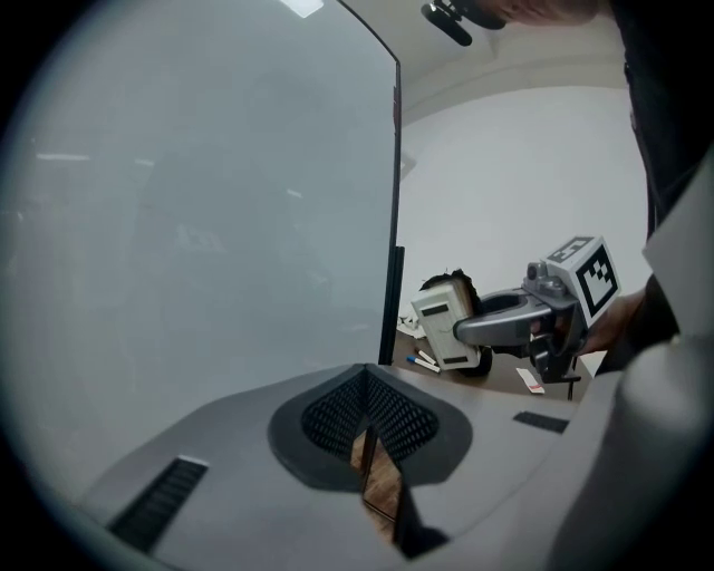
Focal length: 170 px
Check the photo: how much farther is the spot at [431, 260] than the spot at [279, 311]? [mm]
About 1030 mm
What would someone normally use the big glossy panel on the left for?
Writing and drawing with markers
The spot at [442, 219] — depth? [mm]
About 1118 mm
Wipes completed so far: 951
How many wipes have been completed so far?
So far, 951 wipes have been completed.
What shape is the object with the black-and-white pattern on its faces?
A cube
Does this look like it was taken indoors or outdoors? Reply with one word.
Indoors
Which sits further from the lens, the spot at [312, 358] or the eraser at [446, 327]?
The spot at [312, 358]
